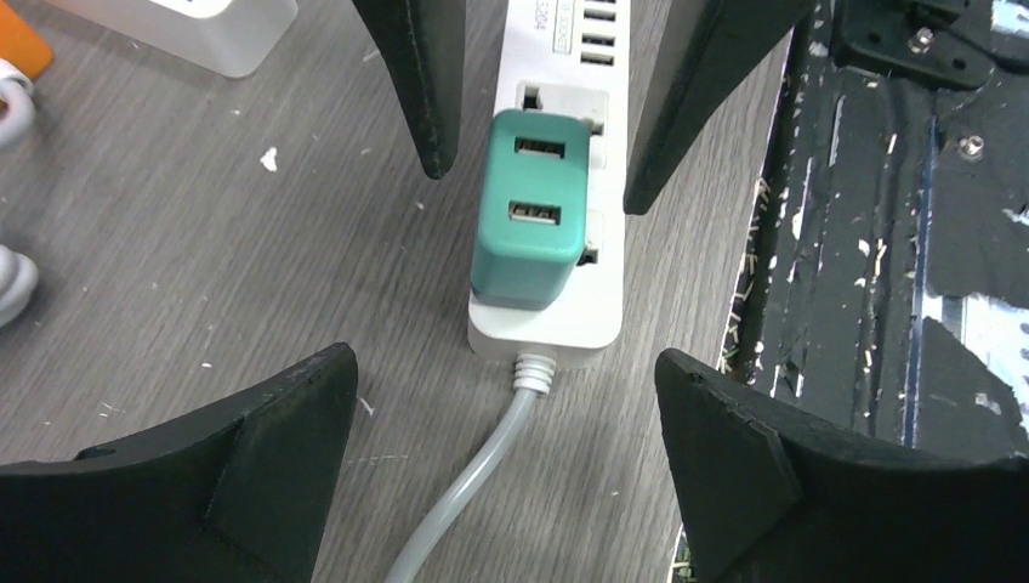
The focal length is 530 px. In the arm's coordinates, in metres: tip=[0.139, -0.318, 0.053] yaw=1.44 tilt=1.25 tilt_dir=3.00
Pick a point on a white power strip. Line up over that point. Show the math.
White power strip: at (546, 329)
Spot straight below the gripper: (500, 386)
Gap right in the image ≈ 0.013 m
Gap up in the image ≈ 0.011 m
Image right, in the arm's axes = (cos(yaw), sin(yaw)) = (cos(1.44), sin(1.44)) = (0.130, 0.991)
Image up, in the arm's axes = (-sin(yaw), cos(yaw)) = (-0.991, 0.130)
Move = gap right × image right + gap up × image up = 0.013 × (0.130, 0.991) + 0.011 × (-0.991, 0.130) = (-0.009, 0.014) m
Goal = tip + move = (0.139, -0.318) + (-0.009, 0.014) = (0.130, -0.304) m
Distance to move = √((-0.009)² + 0.014²) = 0.017 m
Lined up before the move (within 0.02 m)? 0.017 < 0.02, so yes
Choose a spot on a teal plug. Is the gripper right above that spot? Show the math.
Teal plug: at (530, 210)
Spot straight below the gripper: (500, 386)
Gap right in the image ≈ 0.005 m
Gap up in the image ≈ 0.027 m
Image right, in the arm's axes = (cos(yaw), sin(yaw)) = (cos(1.44), sin(1.44)) = (0.130, 0.991)
Image up, in the arm's axes = (-sin(yaw), cos(yaw)) = (-0.991, 0.130)
Move = gap right × image right + gap up × image up = 0.005 × (0.130, 0.991) + 0.027 × (-0.991, 0.130) = (-0.026, 0.008) m
Goal = tip + move = (0.139, -0.318) + (-0.026, 0.008) = (0.113, -0.310) m
Distance to move = √((-0.026)² + 0.008²) = 0.027 m
Lined up (within 0.02 m)? 0.027 ≥ 0.02, so no
